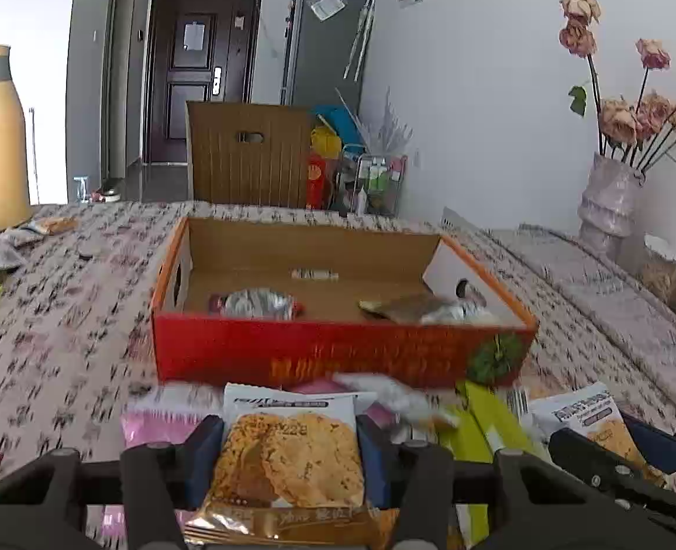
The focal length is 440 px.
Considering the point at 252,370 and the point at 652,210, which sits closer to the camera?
the point at 252,370

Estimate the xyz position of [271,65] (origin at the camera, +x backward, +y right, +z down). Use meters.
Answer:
(-4.376, -0.672, -2.308)

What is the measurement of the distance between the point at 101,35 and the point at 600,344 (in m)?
3.58

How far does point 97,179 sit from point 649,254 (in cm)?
353.7

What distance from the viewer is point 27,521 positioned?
0.163ft

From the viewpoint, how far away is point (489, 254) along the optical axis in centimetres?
77.2

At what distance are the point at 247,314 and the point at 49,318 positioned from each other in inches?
8.23

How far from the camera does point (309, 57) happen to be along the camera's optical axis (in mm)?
2891

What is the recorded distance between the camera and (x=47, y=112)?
2192 millimetres

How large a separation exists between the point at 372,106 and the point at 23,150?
2541mm

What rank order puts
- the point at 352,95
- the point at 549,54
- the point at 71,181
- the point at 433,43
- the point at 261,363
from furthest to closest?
1. the point at 352,95
2. the point at 71,181
3. the point at 433,43
4. the point at 549,54
5. the point at 261,363

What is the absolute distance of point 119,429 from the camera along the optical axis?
266 mm

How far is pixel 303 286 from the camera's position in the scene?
52.2 cm

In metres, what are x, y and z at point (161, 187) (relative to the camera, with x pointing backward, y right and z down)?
(-3.552, -1.514, -0.791)

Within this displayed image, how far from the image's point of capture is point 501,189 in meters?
1.41

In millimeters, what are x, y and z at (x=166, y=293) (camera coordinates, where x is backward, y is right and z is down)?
(-331, -136, 13)

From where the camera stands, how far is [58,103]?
86.31 inches

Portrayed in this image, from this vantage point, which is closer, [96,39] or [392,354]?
[392,354]

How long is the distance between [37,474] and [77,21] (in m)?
3.11

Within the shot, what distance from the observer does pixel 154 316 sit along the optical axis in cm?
28.7

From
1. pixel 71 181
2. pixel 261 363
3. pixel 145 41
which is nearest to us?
pixel 261 363

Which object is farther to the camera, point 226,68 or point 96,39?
point 226,68

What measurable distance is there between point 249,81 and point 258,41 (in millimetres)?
470
